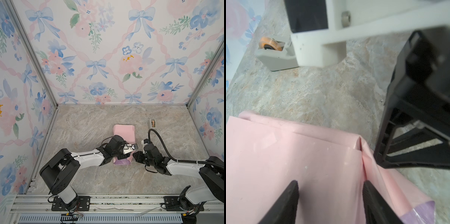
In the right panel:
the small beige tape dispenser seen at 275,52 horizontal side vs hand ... left
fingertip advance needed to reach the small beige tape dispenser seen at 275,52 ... 24.4 cm
